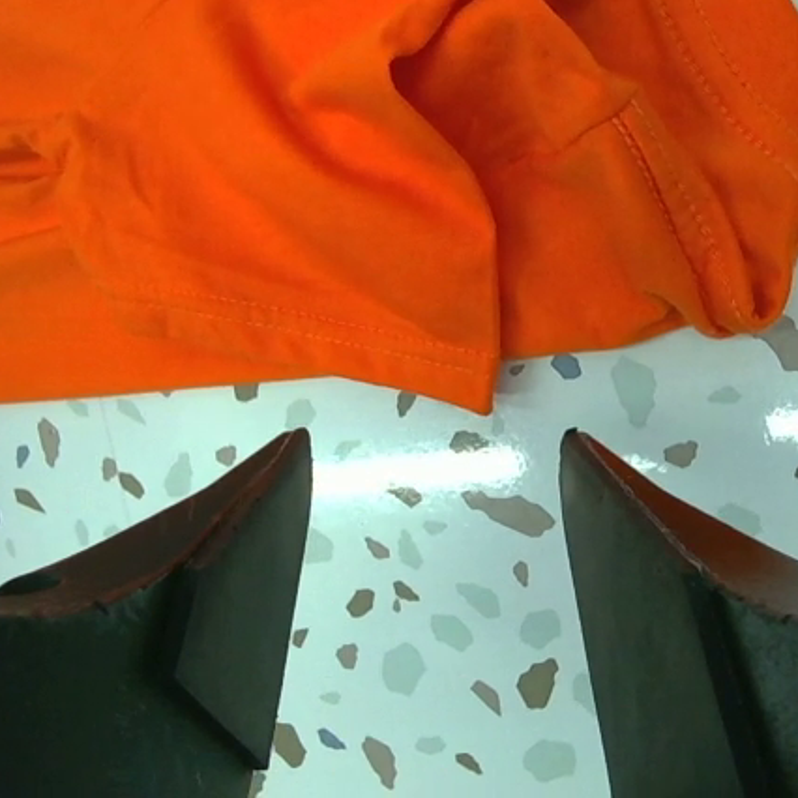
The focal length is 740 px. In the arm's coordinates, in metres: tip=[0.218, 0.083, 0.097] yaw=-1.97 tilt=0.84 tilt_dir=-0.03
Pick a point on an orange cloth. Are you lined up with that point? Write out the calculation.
Orange cloth: pixel (407, 143)
Where the gripper would land, going straight down: (543, 389)
Error right in the image: about -0.030 m
Error up in the image: about 0.071 m
Image right, in the arm's axes = (cos(yaw), sin(yaw)) = (cos(-1.97), sin(-1.97)) = (-0.389, -0.921)
Image up, in the arm's axes = (-sin(yaw), cos(yaw)) = (0.921, -0.389)
Move = error right * image right + error up * image up = -0.030 * (-0.389, -0.921) + 0.071 * (0.921, -0.389) = (0.077, 0.000) m
Goal = tip + move = (0.218, 0.083) + (0.077, 0.000) = (0.295, 0.083) m
Length of the move = sqrt(0.077^2 + 0.000^2) = 0.077 m
Lined up (within 0.02 m)? 0.077 >= 0.02, so no
